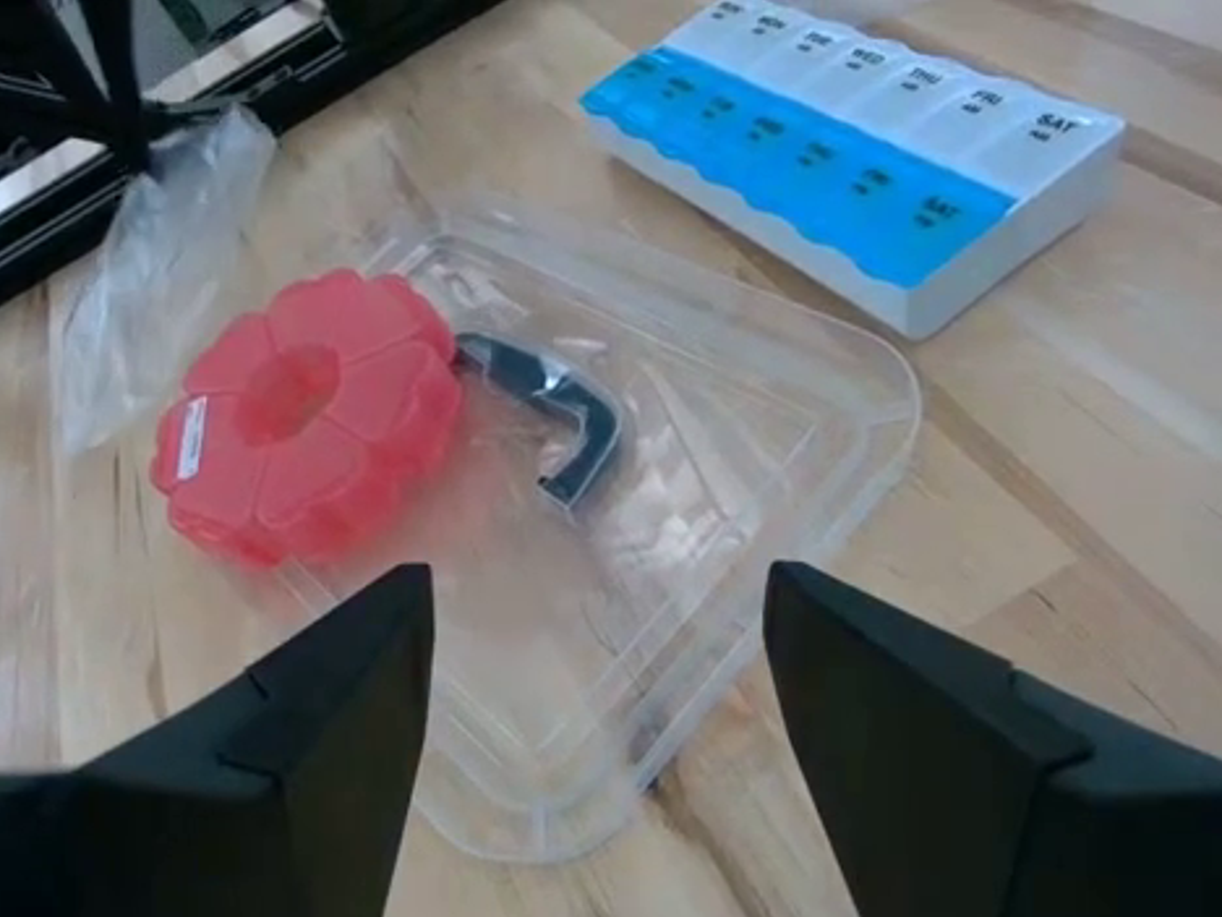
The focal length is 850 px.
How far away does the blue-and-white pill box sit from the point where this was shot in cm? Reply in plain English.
Seen from the camera, the blue-and-white pill box lies at a depth of 28.1 cm.
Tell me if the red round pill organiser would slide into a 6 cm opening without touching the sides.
no
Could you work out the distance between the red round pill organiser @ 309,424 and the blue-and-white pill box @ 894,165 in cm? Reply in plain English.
Measured point to point, the red round pill organiser @ 309,424 and the blue-and-white pill box @ 894,165 are 22.0 cm apart.
